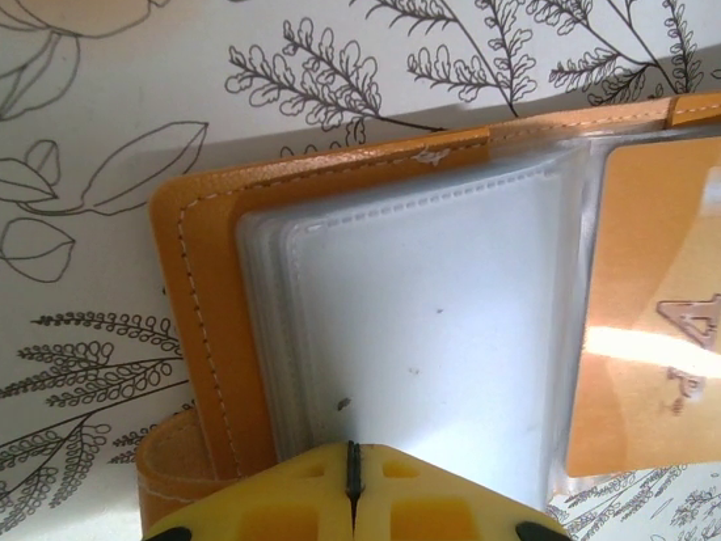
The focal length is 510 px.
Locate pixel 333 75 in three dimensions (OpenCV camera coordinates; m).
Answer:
(-0.004, -0.031, 0.080)

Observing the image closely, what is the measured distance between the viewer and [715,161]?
10.5 centimetres

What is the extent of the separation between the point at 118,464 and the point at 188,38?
0.230ft

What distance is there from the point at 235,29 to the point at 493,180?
1.83 inches

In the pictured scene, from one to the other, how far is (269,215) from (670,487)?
185 millimetres

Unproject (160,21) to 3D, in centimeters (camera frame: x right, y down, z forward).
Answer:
(-2.7, -3.3, 6.7)

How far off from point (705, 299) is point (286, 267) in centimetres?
9.9

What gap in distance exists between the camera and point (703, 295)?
0.384 feet

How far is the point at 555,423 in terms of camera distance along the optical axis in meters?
0.12

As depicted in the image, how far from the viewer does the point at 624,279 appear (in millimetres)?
112

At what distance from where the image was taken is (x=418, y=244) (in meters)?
0.08

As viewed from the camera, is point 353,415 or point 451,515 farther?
point 353,415

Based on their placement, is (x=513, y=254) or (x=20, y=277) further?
(x=513, y=254)

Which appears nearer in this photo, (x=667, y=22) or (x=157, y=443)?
(x=157, y=443)

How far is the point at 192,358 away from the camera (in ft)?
0.26

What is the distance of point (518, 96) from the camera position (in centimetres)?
9.7

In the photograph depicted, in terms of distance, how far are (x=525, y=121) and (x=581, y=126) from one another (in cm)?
1.3

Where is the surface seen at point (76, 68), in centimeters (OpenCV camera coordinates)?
(-3.7, -2.6, 6.5)

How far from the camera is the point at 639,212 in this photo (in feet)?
0.35

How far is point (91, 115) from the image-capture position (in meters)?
0.07

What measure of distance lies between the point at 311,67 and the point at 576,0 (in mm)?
53
